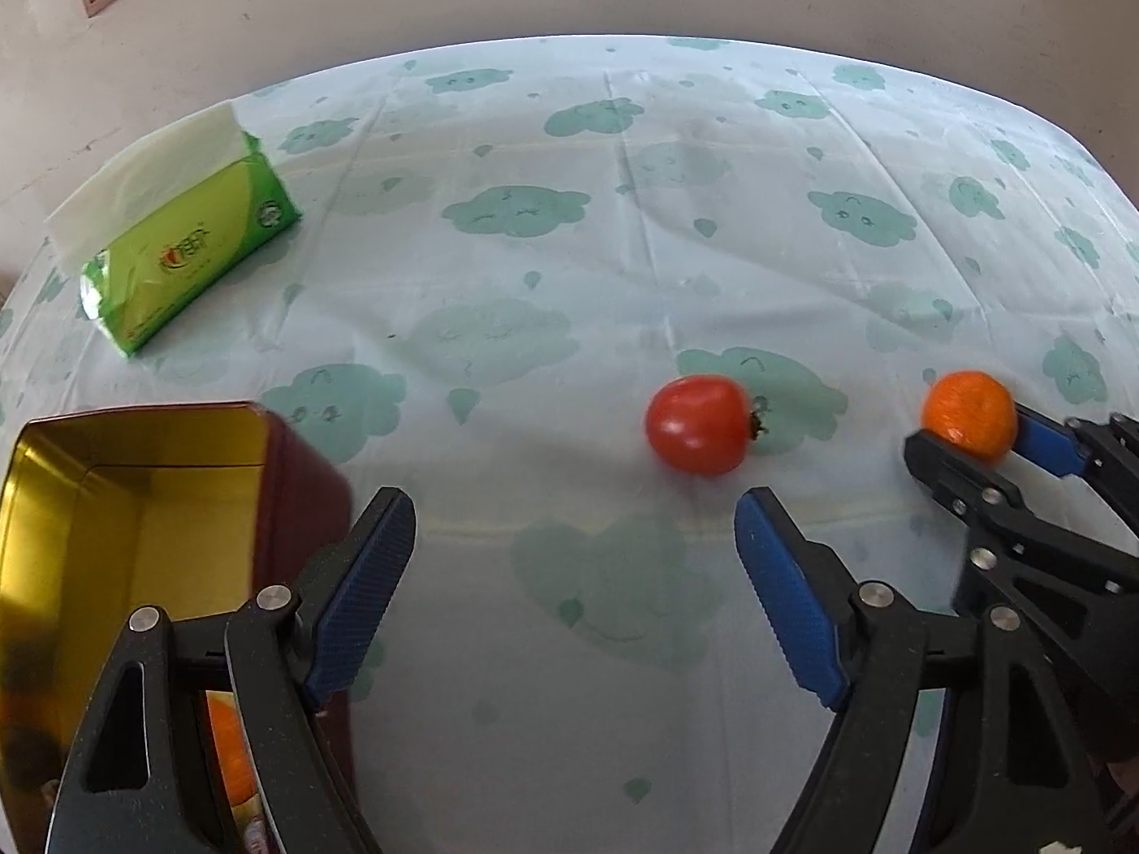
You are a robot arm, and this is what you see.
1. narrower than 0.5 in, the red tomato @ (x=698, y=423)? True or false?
False.
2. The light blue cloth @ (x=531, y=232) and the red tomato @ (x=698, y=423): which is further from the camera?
The light blue cloth is the farther one.
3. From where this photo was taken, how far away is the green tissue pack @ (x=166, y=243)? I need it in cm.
The green tissue pack @ (x=166, y=243) sits about 18.6 cm away.
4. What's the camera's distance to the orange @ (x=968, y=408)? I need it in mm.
About 131 mm.
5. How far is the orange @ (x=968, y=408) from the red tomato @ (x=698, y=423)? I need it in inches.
roughly 3.9 in
